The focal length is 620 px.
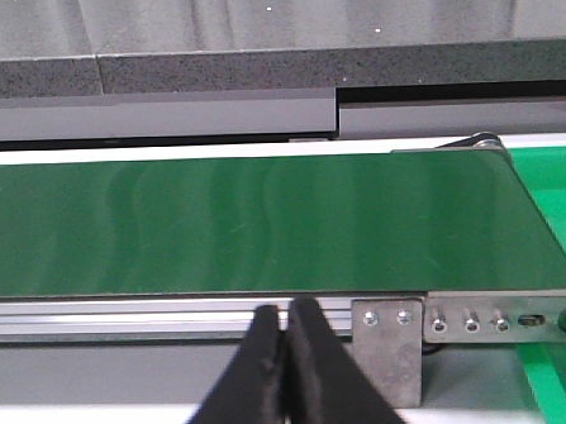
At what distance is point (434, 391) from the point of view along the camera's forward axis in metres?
0.34

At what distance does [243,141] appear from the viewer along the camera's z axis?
63.3cm

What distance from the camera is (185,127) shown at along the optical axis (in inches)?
24.60

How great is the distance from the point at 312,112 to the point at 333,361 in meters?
0.54

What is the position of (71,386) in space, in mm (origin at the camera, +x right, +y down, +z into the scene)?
(-118, 97, 356)

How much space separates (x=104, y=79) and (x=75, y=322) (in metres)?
0.34

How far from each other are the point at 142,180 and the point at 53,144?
27.3 centimetres

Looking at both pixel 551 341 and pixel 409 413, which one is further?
pixel 409 413

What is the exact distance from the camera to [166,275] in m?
0.32

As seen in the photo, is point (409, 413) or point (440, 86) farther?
point (440, 86)

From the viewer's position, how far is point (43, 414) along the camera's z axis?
1.115 ft

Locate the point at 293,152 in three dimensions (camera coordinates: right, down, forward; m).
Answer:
(0.010, -0.058, 0.603)

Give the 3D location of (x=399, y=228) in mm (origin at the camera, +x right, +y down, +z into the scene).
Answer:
(64, 9, 345)

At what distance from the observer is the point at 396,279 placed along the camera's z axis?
12.05 inches

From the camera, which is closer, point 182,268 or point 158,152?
point 182,268

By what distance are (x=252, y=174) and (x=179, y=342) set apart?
12.4 centimetres

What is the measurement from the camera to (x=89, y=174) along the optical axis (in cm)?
42.2

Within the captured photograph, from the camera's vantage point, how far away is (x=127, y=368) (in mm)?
366

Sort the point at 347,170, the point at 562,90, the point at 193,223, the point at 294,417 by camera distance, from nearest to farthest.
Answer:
the point at 294,417 < the point at 193,223 < the point at 347,170 < the point at 562,90

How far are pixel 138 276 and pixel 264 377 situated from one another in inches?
9.64

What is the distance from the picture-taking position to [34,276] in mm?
325

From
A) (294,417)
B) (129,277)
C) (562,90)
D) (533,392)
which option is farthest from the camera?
(562,90)

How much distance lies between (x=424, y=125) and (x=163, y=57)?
0.26 meters
